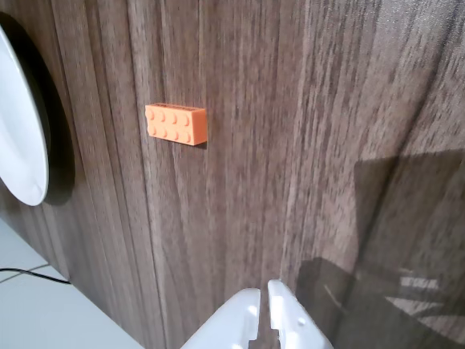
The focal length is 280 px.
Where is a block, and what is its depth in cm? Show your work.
Location: (175, 123)
Opposite edges: (174, 141), (178, 105)
Apparent size = √((178 − 174)² + (141 − 105)²) = 36 px
Real size ≈ 1.8 cm
Distance from the camera = focal length × real size ÷ apparent size = 280 × 1.8 ÷ 36 = 14.0 cm
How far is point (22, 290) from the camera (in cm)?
38.4
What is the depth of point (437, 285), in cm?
10.5
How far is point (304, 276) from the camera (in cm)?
14.0
